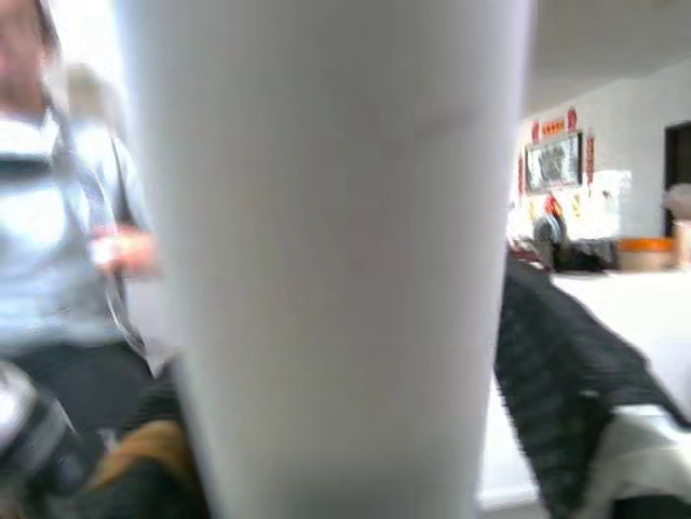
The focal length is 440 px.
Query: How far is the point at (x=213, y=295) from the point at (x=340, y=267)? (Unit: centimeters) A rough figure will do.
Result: Measured in 3D, the distance from the point at (x=213, y=295) to the point at (x=340, y=267) is 2 cm.
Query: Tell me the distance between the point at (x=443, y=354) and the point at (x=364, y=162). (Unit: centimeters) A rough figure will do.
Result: The point at (x=443, y=354) and the point at (x=364, y=162) are 3 cm apart.
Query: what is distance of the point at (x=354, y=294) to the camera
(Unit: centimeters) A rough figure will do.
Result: Seen from the camera, the point at (x=354, y=294) lies at a depth of 5 cm.
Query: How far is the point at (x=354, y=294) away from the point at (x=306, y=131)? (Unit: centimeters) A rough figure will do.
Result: Taking depth into account, the point at (x=354, y=294) and the point at (x=306, y=131) are 2 cm apart.
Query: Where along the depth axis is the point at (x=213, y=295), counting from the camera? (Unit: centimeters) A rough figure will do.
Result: By my estimate, the point at (x=213, y=295) is 6 cm from the camera.
